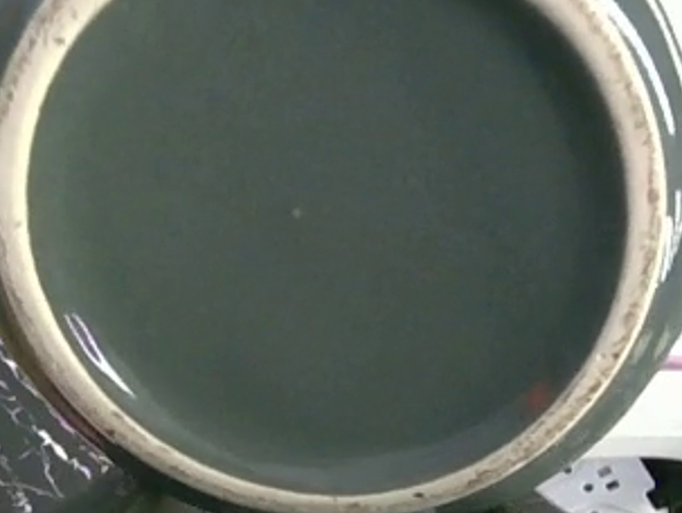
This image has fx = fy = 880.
(1) Camera distance of pixel <408, 401>?
Solution: approximately 103 mm
(2) Find the real distance, not the image one, between pixel <194, 460> and pixel <136, 264>.
Solution: approximately 24 mm
(3) Between pixel <557, 496> and pixel <194, 460>, which is further from where the shot was taken?
Solution: pixel <557, 496>
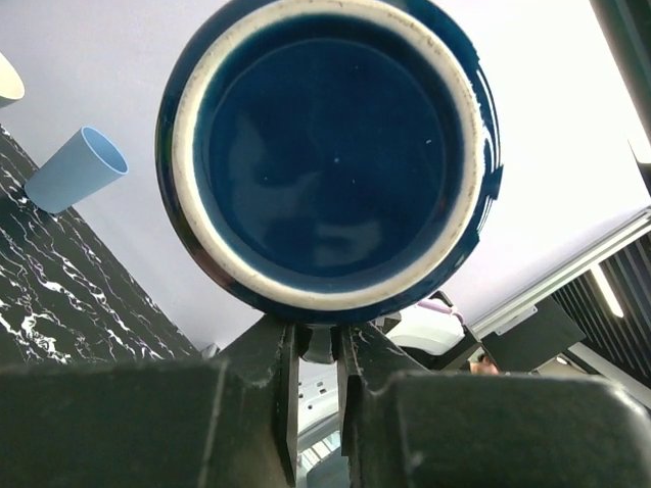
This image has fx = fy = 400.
(4) Camera distance of pixel <505, 72>?
Solution: approximately 732 mm
(5) Find the real distance, not the image one, between pixel <505, 72> and pixel <37, 292>.
Solution: approximately 823 mm
(6) Between pixel <314, 331> and pixel <343, 466>, which is further from where the shot was taken?
Solution: pixel <343, 466>
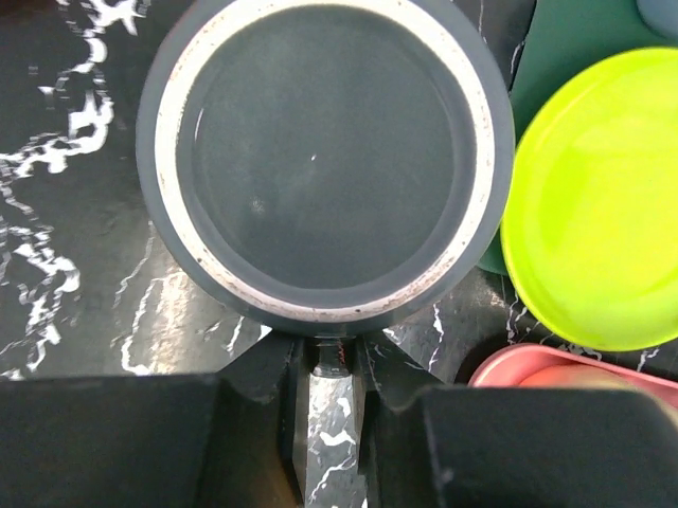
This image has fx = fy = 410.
(7) Camera distance of pixel <534, 22>?
Solution: approximately 200 mm
(8) Find the real distance, not the image one, between pixel <31, 48> and pixel <104, 454>.
Solution: approximately 219 mm
(9) Between pixel <282, 342> and pixel <104, 454>, which is further from where the shot was taken?
Solution: pixel <282, 342>
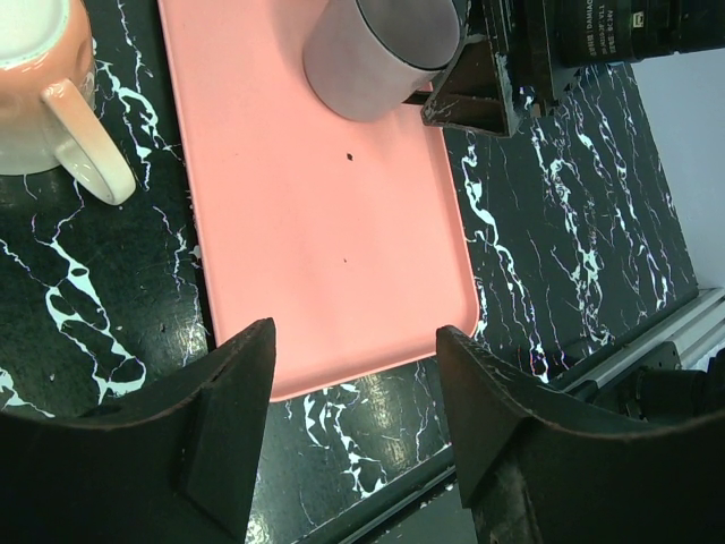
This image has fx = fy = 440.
(10) Camera distance of pixel <151, 82>?
Solution: approximately 279 mm
(11) Find the real distance, not the image one, between pixel <48, 194> and pixel <505, 338>.
Solution: approximately 364 mm
(12) Between pixel <48, 194> and pixel <505, 338>, which is further from where the shot was taken?
Solution: pixel <505, 338>
